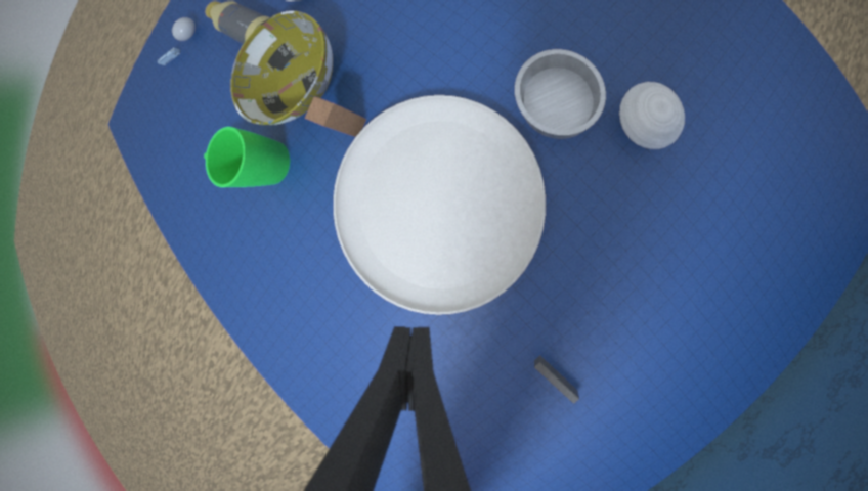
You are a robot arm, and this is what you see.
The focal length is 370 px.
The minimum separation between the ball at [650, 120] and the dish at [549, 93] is 0.018 m.
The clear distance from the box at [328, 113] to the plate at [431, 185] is 0.008 m.
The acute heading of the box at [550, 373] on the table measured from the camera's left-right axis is 42°.
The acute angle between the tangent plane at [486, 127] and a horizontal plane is 24°.
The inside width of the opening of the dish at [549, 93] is 0.080 m.
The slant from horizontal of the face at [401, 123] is 24°.
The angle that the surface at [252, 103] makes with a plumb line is 22°.
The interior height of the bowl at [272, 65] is 0.063 m.
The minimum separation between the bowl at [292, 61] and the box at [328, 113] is 0.019 m.
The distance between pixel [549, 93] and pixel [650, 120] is 0.114 m.
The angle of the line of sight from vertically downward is 17°.
